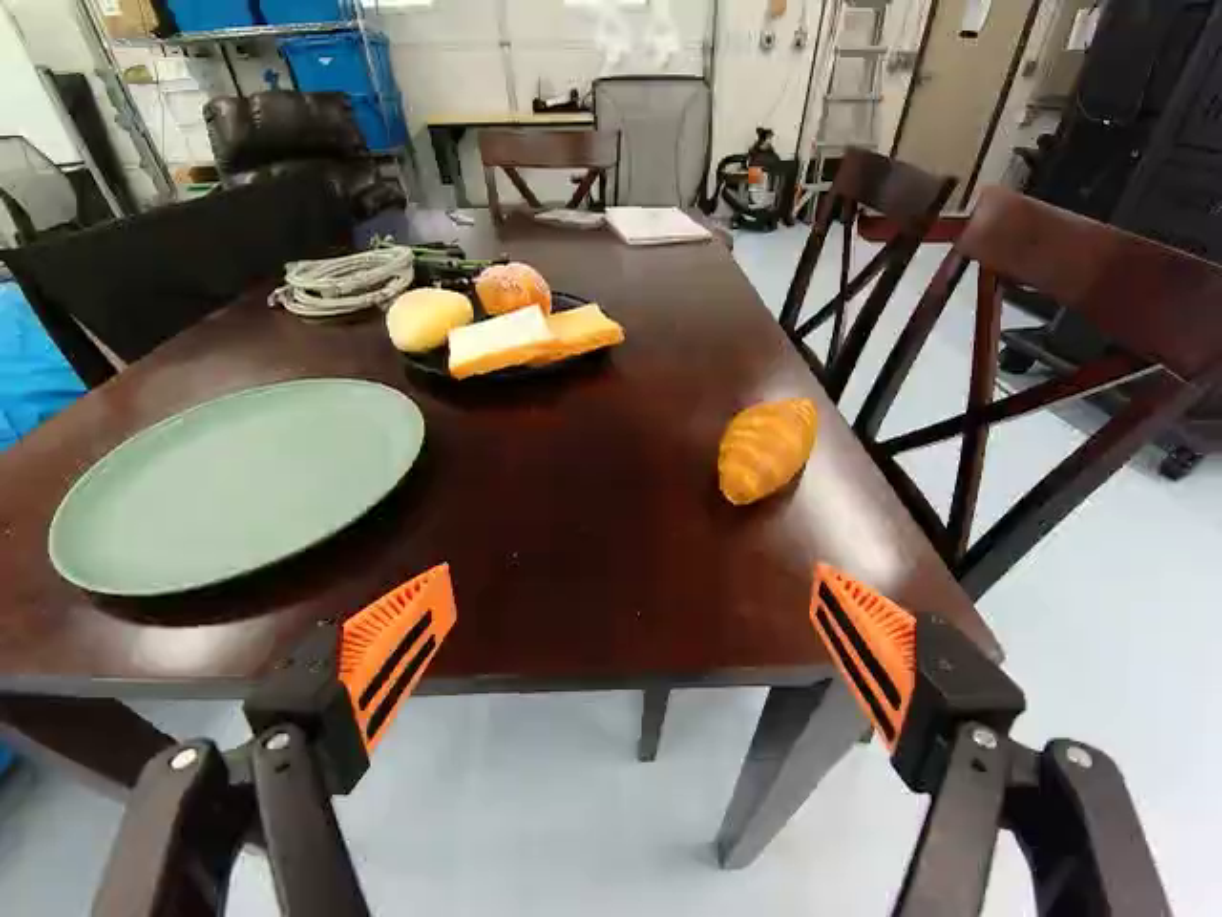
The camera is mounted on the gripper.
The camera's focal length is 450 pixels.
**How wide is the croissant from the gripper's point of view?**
The croissant is roughly 7.2cm across.

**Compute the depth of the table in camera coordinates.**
The table has a depth from the camera of 33.4cm.

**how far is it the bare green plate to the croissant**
The bare green plate and the croissant sit about 39.9cm from each other.

